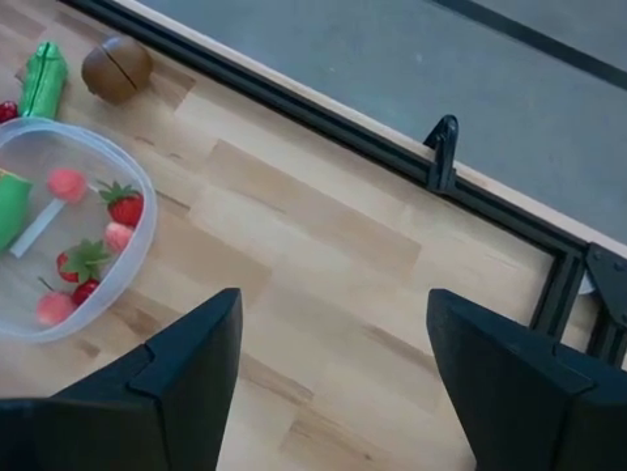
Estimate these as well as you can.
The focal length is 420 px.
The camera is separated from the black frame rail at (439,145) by 0.399 m.
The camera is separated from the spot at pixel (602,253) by 0.382 m.
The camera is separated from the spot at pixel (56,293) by 0.347 m.
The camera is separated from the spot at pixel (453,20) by 1.480 m.
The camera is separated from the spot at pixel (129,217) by 0.364 m.
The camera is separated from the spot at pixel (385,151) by 0.410 m.
